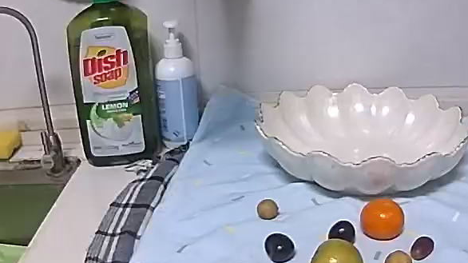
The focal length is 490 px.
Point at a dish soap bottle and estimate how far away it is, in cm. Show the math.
Position in the image: (109, 56)
Edges: (70, 62), (150, 52)
Span in pixels = √((150 - 70)² + (62 - 52)²) = 81 px
True span ≈ 11.0 cm
Depth = focal length · true span / span in pixels = 490 · 11.0 / 81 = 66.5 cm
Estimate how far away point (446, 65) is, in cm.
76.9
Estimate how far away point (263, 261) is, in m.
0.463
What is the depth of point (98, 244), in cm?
49.3
